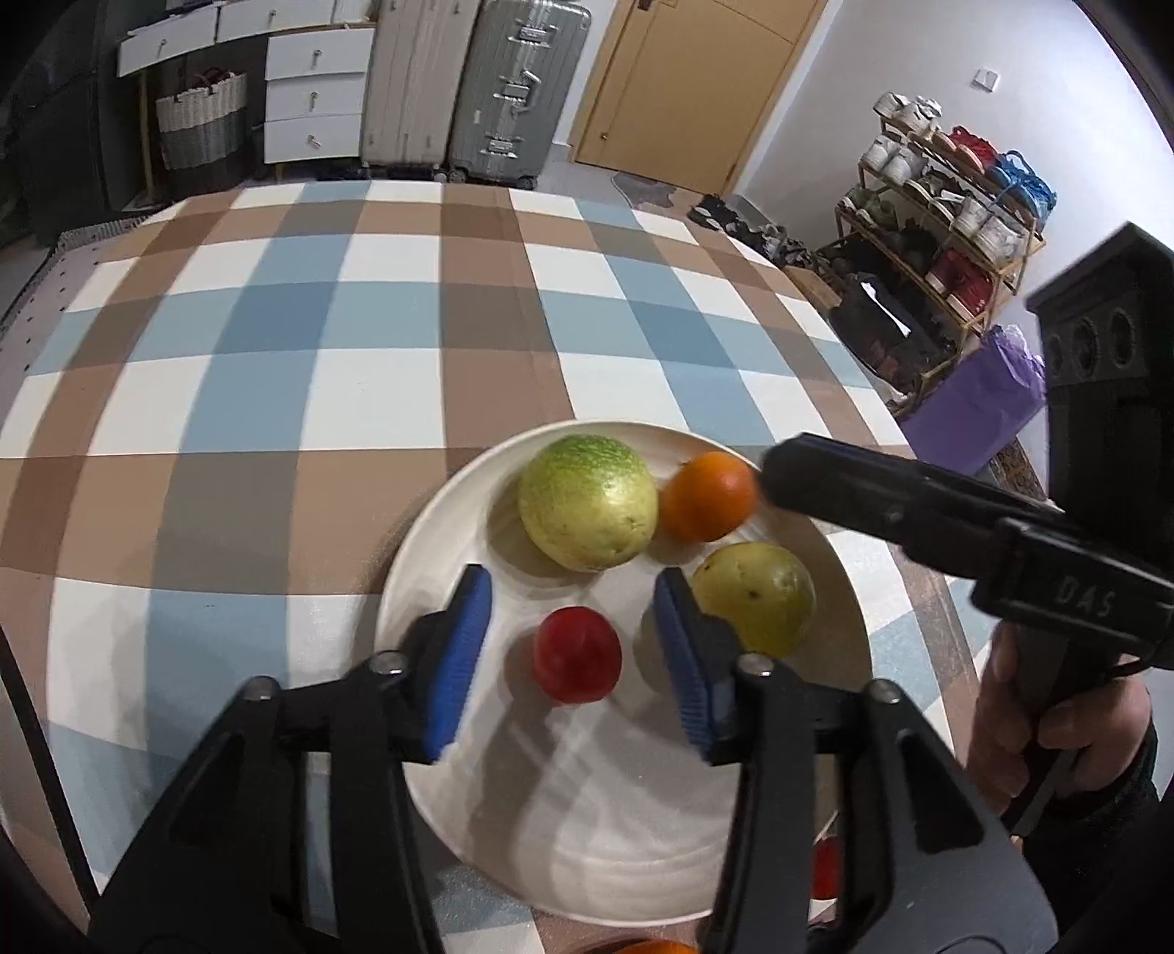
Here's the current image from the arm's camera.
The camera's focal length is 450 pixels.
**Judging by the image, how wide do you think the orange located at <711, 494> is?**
4.3 centimetres

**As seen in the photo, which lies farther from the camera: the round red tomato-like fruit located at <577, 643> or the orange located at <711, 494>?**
The orange

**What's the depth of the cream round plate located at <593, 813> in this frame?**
11.9 centimetres

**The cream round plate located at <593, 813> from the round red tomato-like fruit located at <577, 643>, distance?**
6.6 centimetres

